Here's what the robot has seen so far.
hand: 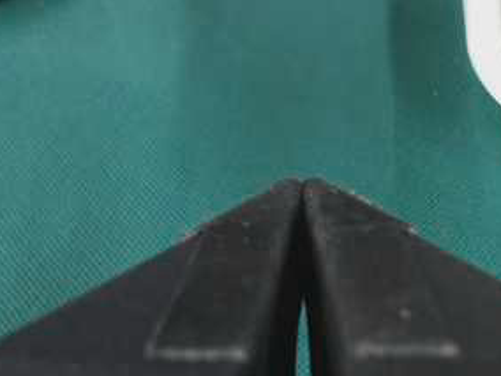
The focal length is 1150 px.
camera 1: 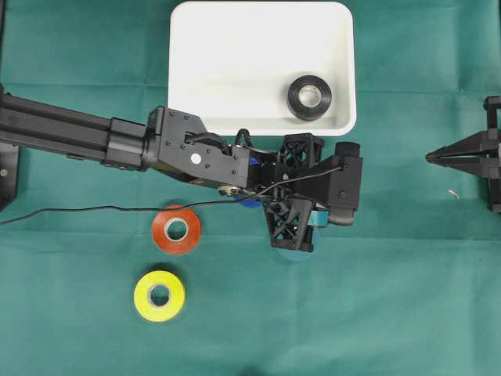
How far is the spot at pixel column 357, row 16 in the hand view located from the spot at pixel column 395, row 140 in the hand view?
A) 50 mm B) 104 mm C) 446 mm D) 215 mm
A
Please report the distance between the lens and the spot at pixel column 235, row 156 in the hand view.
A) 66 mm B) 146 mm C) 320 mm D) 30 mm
C
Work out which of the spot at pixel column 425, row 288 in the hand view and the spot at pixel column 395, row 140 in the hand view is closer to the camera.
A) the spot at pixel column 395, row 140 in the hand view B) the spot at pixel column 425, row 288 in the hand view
B
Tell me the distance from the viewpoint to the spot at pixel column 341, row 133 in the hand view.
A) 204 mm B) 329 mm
B
